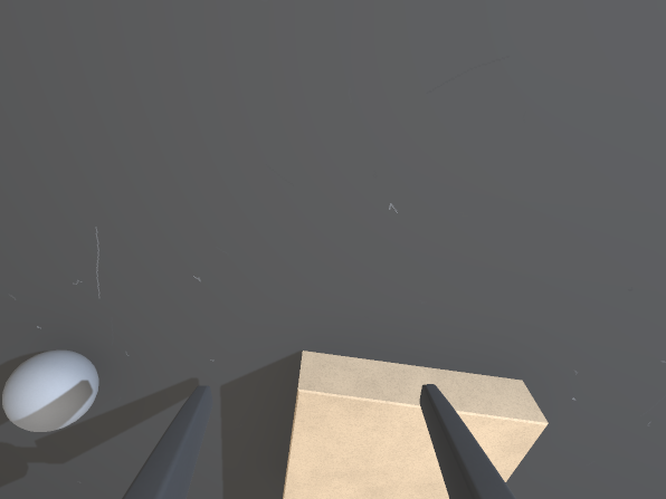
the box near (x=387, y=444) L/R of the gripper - right
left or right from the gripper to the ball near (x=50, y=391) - left
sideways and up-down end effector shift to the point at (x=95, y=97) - 86 millimeters left, then 90 millimeters up
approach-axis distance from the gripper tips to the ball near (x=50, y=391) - 41 millimeters
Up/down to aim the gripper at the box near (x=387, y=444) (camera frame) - down
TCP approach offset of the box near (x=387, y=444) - 36 millimeters
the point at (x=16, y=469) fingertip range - 313 millimeters
